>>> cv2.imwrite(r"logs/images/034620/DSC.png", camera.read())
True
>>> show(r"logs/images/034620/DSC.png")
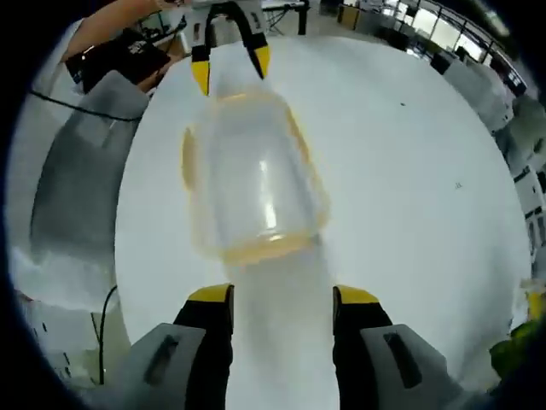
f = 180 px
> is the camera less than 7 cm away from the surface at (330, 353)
No.
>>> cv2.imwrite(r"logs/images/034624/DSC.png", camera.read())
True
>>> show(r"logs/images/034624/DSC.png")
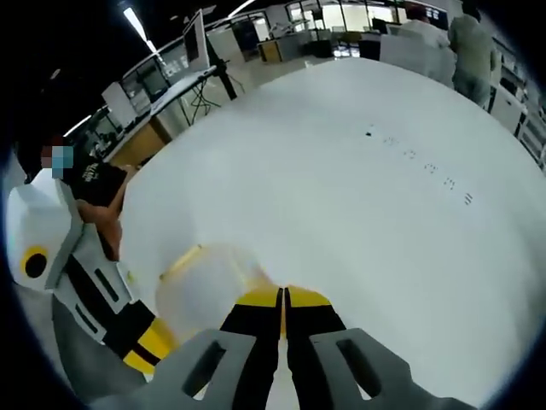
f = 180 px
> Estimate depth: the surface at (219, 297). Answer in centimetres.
20.1
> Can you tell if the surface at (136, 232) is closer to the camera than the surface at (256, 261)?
No.
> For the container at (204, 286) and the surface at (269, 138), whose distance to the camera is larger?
surface at (269, 138)
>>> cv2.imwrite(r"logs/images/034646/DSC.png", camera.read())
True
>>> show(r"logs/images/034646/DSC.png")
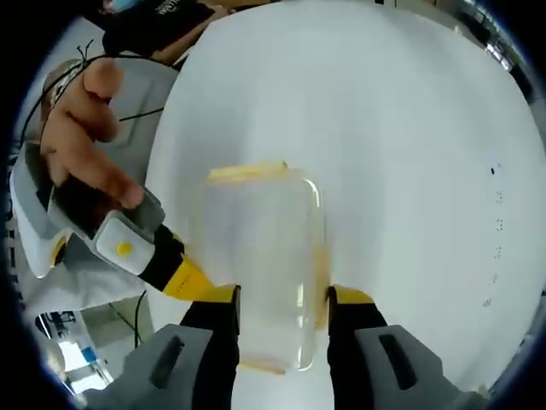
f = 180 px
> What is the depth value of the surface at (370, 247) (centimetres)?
17.3
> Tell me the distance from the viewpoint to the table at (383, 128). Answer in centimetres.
17.6
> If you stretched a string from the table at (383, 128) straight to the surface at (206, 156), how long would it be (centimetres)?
23.4
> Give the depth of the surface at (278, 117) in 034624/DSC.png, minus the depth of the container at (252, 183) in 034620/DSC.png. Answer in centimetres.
17.3
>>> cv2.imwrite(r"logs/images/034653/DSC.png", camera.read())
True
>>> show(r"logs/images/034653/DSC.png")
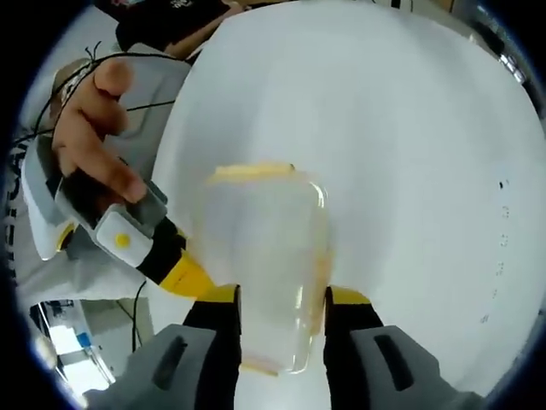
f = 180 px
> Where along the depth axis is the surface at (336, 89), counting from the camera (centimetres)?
19.5
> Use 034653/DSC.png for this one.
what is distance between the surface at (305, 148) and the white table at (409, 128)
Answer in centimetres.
14.1
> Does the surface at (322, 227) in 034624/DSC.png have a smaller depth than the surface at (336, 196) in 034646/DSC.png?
No.
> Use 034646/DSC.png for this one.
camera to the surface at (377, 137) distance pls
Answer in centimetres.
17.8
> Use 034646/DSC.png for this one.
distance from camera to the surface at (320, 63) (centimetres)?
20.1
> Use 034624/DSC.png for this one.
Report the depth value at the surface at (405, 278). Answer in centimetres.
15.6
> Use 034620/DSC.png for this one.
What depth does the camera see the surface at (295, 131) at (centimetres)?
24.9
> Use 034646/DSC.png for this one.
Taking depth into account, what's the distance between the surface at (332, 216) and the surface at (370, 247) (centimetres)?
5.4
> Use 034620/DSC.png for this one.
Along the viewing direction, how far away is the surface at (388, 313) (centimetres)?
15.9
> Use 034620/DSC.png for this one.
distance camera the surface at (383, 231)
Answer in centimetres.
19.4
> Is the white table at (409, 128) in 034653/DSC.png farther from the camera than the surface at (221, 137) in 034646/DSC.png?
No.
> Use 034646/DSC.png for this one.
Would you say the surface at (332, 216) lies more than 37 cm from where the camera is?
No.
